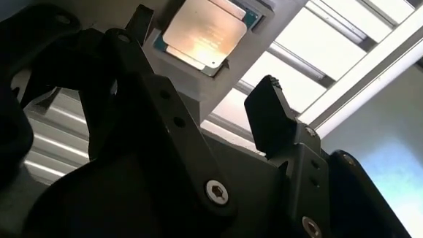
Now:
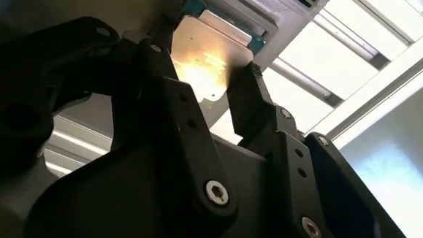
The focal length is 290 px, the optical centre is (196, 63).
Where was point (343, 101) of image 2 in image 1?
[335, 82]
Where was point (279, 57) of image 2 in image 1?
[275, 41]
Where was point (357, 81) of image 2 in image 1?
[348, 63]
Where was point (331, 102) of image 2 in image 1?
[324, 83]
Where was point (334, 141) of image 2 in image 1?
[328, 120]
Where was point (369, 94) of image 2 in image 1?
[359, 75]
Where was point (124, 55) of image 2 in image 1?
moved
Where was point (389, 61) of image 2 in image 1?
[377, 44]
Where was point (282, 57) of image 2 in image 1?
[278, 41]
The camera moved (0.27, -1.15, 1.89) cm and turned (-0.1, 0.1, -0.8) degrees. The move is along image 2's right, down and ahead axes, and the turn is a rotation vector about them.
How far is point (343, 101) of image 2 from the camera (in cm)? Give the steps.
Same point in image 1: (335, 82)
Lens distortion: small
With the camera's turn undone = (335, 82) rotated by (0.1, -0.1, 0.8) degrees = (334, 83)
Disparity in y = 83 - 101 = -18 px
Pixels from centre = 83 - 63 = 20 px
Depth = (focal length * move down - pixels from centre * move ahead) / disparity = (290 * (-1.15) - 20 * 1.89) / (-18) = (-333.5 - 37.8) / (-18) = -371.3 / (-18) = 20.6 cm
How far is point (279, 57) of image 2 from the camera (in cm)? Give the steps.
Same point in image 1: (275, 41)
Lens distortion: small
With the camera's turn undone = (275, 41) rotated by (0.1, -0.1, 0.8) degrees = (275, 42)
Disparity in y = 42 - 57 = -15 px
Pixels from centre = 42 - 63 = -21 px
Depth = (focal length * move down - pixels from centre * move ahead) / disparity = (290 * (-1.15) - (-21) * 1.89) / (-15) = (-333.5 - (-39.69)) / (-15) = -293.81 / (-15) = 19.6 cm
